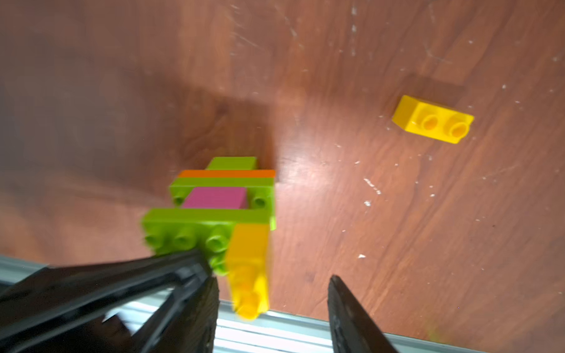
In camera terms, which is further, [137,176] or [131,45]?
[137,176]

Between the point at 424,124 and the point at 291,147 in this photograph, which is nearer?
the point at 424,124

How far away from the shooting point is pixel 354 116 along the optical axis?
13.9cm

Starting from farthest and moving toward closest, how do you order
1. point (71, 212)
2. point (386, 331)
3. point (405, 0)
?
point (386, 331) → point (71, 212) → point (405, 0)

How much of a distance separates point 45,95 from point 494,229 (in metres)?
0.355

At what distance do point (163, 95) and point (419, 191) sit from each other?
0.197 metres

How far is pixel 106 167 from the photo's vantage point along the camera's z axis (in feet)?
0.540

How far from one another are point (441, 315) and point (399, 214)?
0.148 m

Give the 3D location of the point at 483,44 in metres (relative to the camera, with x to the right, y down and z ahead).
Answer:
(0.111, -0.068, 0.119)

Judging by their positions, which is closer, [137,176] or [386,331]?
[137,176]

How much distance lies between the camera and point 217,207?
102 millimetres

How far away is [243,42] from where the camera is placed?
12.1 cm

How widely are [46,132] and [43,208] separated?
0.271 ft

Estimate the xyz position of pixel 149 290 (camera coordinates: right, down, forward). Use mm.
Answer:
(-62, 49, 97)

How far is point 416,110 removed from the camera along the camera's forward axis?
118 mm

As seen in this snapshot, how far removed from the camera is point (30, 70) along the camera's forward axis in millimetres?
131

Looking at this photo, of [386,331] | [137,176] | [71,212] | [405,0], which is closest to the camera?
[405,0]

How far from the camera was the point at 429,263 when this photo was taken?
0.662 feet

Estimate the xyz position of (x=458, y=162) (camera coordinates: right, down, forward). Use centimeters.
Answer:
(12.3, -1.0, 15.3)

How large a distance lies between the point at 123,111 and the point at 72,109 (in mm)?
38

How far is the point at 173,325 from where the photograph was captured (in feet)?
0.203

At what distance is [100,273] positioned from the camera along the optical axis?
90 millimetres

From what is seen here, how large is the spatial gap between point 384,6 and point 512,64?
0.270 ft
